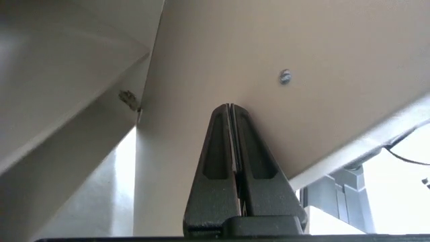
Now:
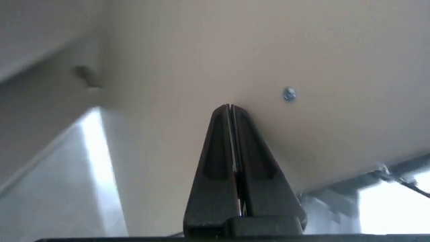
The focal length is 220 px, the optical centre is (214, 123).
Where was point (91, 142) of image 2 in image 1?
[126, 161]
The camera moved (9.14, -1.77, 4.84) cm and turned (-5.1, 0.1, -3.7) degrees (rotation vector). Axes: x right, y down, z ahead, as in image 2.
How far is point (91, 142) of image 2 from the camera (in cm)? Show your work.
Match in image 1: (126, 161)
Lens distortion: small
Without the rotation = (126, 161) rotated by (5.1, -0.1, 3.7) degrees = (125, 135)
Disparity in x = 125 - 91 = 34 px
Pixels from centre = 125 - 214 = -89 px
Depth = (focal length * move right - pixels from centre * move ahead) / disparity = (220 * 9.14 - (-89) * 4.84) / 34 = (2010.8 - (-430.76)) / 34 = 2441.56 / 34 = 71.8 cm
